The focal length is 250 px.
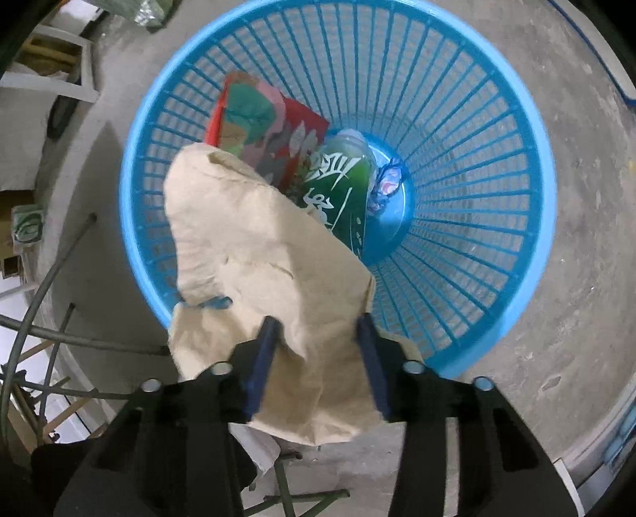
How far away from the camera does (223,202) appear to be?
0.086m

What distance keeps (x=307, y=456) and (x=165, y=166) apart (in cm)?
57.3

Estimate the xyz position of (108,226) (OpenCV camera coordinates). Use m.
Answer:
(-0.468, -0.084, 0.401)

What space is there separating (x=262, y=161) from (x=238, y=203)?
0.204ft

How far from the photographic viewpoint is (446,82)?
0.109 metres

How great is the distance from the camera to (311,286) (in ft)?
0.330

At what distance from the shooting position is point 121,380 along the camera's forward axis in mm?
496

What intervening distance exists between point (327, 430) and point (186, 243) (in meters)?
0.108

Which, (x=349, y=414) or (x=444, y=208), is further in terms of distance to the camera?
(x=444, y=208)

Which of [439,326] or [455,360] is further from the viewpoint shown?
[439,326]

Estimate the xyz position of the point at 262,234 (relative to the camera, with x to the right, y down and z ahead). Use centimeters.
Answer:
(-2.0, -1.1, 9.0)

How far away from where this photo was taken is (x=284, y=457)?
0.429 m

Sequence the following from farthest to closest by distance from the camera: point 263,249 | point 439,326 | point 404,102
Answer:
point 404,102
point 439,326
point 263,249

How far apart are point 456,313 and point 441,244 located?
3.06 inches

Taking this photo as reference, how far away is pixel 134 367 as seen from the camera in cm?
46.4

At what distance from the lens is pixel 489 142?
0.109 m

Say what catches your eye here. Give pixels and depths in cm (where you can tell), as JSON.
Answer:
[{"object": "red printed carton", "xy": [278, 131], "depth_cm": 13.6}, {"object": "blue plastic basket", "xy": [537, 199]}, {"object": "small wrapper", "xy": [388, 179], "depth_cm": 27.6}, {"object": "green bottle", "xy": [338, 187], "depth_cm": 18.9}]

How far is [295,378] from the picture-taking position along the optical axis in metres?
0.104
